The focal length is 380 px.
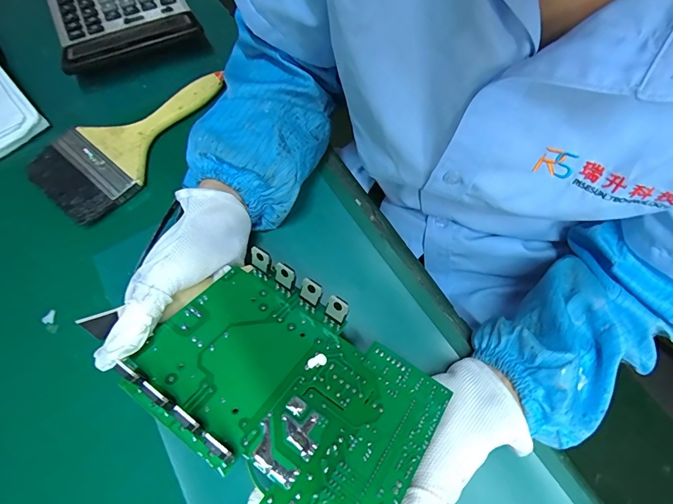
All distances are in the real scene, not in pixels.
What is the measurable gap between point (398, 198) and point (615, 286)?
0.653 ft

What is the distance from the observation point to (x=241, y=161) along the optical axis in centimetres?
30.7

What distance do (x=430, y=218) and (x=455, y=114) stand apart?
176mm

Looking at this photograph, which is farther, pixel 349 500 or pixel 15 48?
pixel 15 48

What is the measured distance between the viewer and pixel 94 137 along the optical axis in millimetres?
391

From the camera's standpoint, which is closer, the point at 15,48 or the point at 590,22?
the point at 590,22

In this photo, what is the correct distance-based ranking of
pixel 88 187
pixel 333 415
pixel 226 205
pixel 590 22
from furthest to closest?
pixel 88 187
pixel 226 205
pixel 333 415
pixel 590 22

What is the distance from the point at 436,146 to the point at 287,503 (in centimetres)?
22.4

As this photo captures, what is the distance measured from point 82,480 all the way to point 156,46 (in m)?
0.478

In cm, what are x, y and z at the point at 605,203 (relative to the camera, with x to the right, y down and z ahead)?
(16.9, -3.1, 22.3)

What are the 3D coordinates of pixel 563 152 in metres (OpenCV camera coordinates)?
(0.139, -0.061, 0.219)

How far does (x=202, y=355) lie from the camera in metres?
0.248

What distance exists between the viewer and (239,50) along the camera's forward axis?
0.381 meters

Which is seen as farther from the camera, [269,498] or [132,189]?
[132,189]

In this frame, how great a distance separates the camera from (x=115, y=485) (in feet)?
1.509

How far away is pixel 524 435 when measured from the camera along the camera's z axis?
0.231 metres

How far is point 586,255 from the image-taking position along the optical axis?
0.315 metres

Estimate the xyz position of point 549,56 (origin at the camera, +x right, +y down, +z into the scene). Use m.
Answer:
(0.102, -0.094, 0.171)

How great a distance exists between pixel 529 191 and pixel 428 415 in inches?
6.32

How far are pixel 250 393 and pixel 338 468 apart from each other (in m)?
0.068

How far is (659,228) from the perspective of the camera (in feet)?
0.837

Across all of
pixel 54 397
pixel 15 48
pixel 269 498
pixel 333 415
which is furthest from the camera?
pixel 15 48

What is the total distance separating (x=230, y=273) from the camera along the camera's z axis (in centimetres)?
29.0
